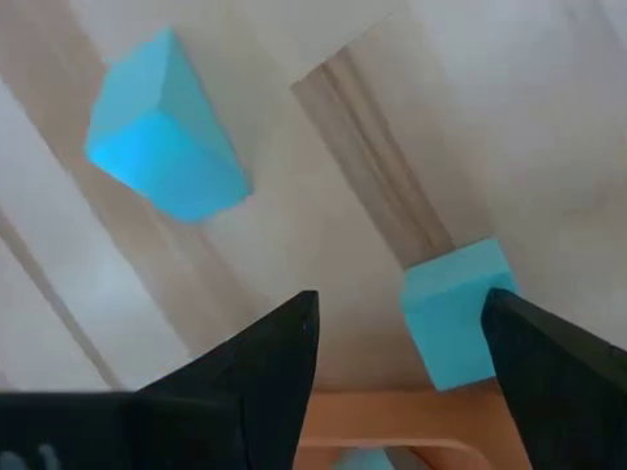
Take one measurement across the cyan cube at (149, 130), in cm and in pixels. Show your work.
Actual span ≈ 5.3 cm
Opposite edges: (116, 63), (195, 221)
Span in pixels = sqrt((195 - 116)^2 + (221 - 63)^2) = 177 px
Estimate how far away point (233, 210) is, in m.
0.14
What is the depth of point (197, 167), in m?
0.12
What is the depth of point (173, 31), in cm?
12.6
